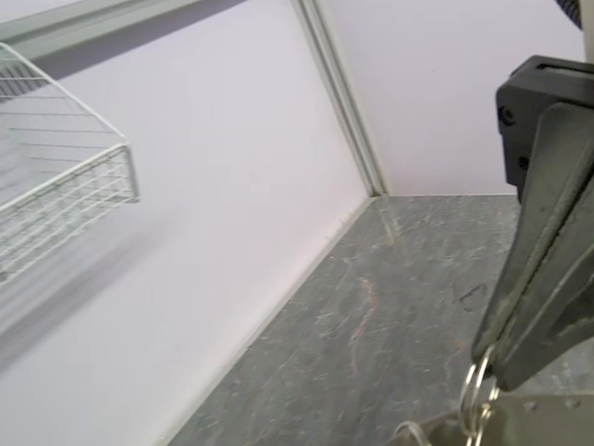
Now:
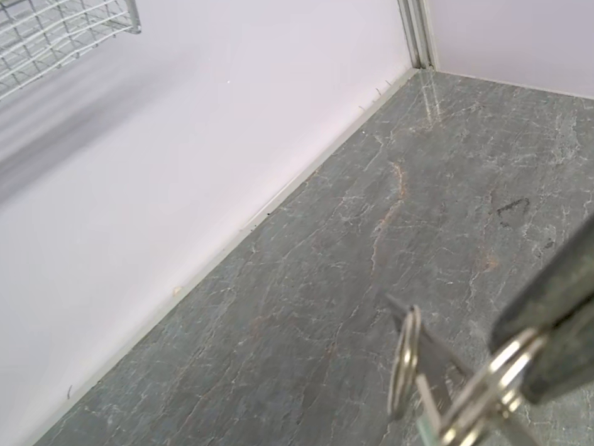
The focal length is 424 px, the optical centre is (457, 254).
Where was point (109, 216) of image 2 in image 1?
[98, 371]
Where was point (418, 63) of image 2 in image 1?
[374, 193]
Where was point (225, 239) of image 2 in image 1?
[209, 377]
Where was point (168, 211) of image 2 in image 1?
[154, 358]
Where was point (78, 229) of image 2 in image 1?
[67, 389]
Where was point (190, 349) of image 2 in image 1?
out of view
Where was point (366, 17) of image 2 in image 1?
[323, 163]
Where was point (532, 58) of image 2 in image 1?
[469, 171]
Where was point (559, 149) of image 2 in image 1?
[504, 238]
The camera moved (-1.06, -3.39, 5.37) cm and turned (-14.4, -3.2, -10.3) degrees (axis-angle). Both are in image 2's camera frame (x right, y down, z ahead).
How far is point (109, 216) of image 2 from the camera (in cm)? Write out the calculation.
In image 1: (98, 371)
Lens distortion: small, but non-square pixels can throw off triangulation
Estimated depth ≈ 44.4 cm
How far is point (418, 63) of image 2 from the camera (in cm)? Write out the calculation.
In image 1: (374, 193)
Lens distortion: small, but non-square pixels can throw off triangulation
Estimated depth ≈ 78.4 cm
